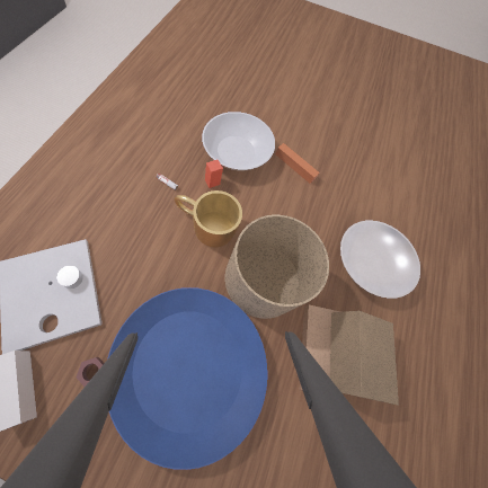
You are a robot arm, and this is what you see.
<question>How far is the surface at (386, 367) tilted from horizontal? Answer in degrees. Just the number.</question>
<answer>23</answer>
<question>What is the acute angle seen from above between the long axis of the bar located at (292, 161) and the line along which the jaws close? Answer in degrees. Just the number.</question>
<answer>47</answer>
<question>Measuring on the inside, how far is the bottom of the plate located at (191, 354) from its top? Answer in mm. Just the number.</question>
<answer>25</answer>
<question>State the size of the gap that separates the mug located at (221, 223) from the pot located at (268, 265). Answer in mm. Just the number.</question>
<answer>18</answer>
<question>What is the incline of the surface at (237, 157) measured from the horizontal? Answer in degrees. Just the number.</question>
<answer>0</answer>
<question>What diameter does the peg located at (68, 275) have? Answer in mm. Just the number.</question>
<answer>30</answer>
